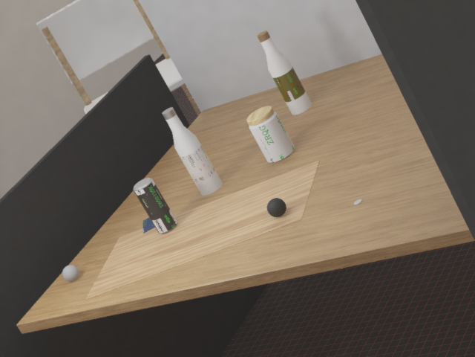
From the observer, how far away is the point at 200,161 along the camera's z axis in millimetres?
3120

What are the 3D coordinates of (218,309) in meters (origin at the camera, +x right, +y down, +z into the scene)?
(-0.057, 0.391, 3.799)

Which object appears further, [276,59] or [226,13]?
[226,13]

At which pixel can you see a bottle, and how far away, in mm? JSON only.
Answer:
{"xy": [284, 76], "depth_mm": 3306}

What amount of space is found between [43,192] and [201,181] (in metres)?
0.454

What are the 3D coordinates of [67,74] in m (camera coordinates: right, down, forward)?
(-0.692, -0.424, 5.168)

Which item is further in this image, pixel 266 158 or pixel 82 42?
pixel 82 42

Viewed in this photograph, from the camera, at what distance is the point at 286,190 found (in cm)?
292.0

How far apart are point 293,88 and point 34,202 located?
2.406 feet

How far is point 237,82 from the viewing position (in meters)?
3.694

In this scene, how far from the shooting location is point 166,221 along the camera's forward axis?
304.3 cm

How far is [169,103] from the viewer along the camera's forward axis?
12.545 feet

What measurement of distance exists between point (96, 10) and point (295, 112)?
1.982 metres

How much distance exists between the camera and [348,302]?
366.2 centimetres

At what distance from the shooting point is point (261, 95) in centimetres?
364.4

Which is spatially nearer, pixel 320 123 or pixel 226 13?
pixel 320 123

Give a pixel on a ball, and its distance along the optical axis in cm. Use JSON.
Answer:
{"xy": [70, 273], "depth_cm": 306.3}

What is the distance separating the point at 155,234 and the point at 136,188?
0.451ft

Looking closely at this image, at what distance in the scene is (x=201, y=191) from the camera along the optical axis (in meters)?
3.157
